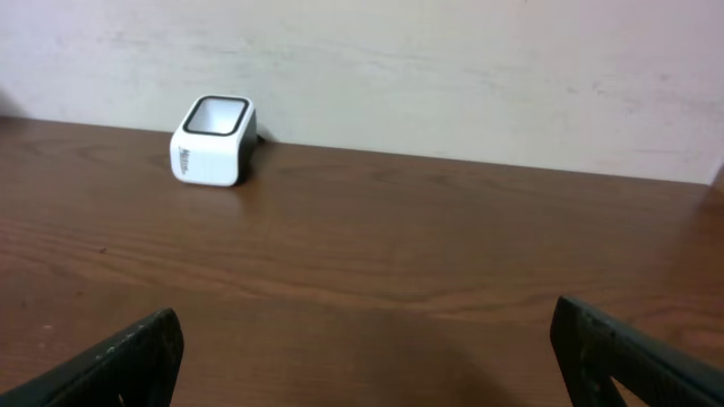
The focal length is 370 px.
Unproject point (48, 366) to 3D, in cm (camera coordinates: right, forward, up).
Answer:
(-21.8, 25.6, -11.6)

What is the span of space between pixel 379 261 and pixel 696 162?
56.5 cm

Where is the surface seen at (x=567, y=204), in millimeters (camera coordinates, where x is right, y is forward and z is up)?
(291, 510, -3)

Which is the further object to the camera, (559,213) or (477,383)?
(559,213)

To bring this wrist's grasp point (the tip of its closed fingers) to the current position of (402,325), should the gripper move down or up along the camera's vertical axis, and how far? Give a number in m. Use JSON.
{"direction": "down", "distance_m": 0.069}

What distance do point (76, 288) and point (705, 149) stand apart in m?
0.839

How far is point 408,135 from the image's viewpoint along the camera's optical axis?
1.955ft

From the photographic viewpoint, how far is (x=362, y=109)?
580 mm

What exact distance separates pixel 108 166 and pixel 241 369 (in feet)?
1.324

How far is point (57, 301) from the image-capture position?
30.5 cm

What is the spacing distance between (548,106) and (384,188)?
0.934 feet

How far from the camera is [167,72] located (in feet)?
1.885

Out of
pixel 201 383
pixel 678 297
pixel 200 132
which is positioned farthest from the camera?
pixel 200 132

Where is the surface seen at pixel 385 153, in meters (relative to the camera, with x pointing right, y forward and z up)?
(0.044, 0.617, 0.082)

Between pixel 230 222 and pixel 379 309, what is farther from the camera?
pixel 230 222

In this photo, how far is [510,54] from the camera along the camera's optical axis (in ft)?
1.710

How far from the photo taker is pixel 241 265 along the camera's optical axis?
358 millimetres

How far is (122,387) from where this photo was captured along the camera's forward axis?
7.3 centimetres

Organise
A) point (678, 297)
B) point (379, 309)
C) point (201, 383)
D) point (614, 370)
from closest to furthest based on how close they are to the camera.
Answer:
point (614, 370), point (201, 383), point (379, 309), point (678, 297)

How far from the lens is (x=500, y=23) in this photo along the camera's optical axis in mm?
501

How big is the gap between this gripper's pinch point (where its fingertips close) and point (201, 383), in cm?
21.3

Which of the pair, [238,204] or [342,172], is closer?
[238,204]

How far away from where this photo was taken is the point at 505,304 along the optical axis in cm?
33.8

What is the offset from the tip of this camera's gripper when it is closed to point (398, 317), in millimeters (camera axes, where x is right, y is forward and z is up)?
(35, 222, -65)

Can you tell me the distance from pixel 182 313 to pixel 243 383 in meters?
0.089

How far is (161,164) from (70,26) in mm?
261

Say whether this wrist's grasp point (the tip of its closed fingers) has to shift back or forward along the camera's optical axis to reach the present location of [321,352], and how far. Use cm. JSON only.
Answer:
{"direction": "forward", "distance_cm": 18.7}
